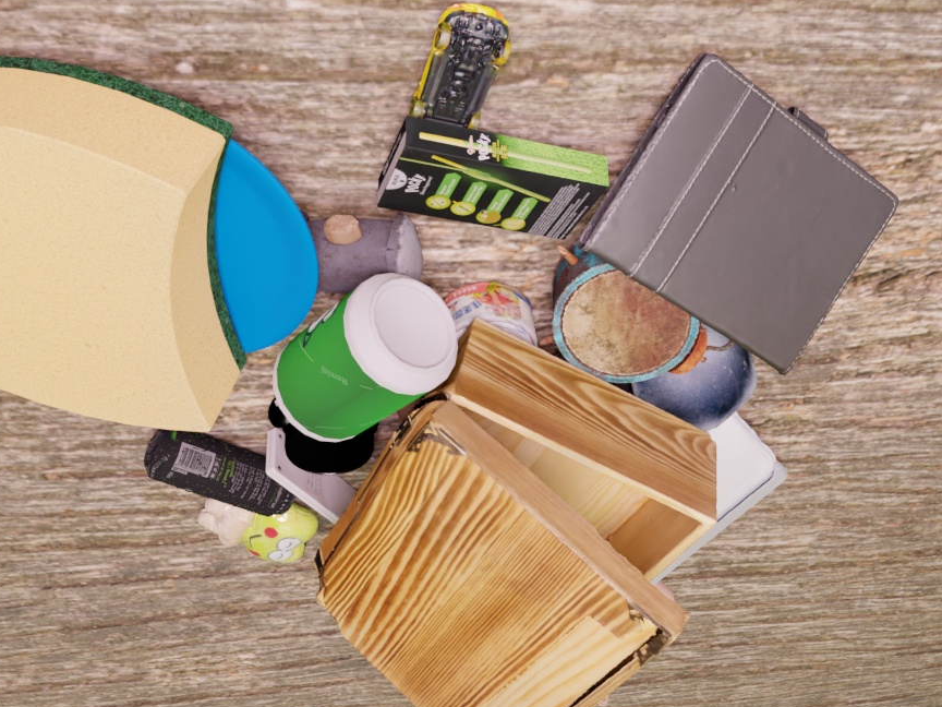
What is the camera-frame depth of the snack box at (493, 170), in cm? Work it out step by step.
Edge pixels: (387, 160), (602, 198)
Real size across the line of sight ≈ 15.7 cm
Size in pixels = √((602 - 387)² + (198 - 160)²) = 218 px
Focal length ≈ 1000 px
Depth = focal length · real size / size in pixels = 1000 · 15.7 / 218 = 72.0 cm
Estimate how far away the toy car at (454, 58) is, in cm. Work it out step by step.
Edge pixels: (484, 5), (445, 121)
Real size across the line of sight ≈ 8.2 cm
Size in pixels = √((484 - 445)² + (121 - 5)²) = 122 px
Depth = focal length · real size / size in pixels = 1000 · 8.2 / 122 = 67.2 cm
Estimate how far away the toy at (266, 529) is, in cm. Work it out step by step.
Edge pixels: (197, 520), (319, 527)
Real size across the line of sight ≈ 12.1 cm
Size in pixels = √((319 - 197)² + (527 - 520)²) = 122 px
Depth = focal length · real size / size in pixels = 1000 · 12.1 / 122 = 99.2 cm
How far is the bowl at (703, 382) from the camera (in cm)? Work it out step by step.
Edge pixels: (664, 410), (742, 347)
Real size across the line of sight ≈ 8.7 cm
Size in pixels = √((742 - 664)² + (410 - 347)²) = 100 px
Depth = focal length · real size / size in pixels = 1000 · 8.7 / 100 = 87.0 cm
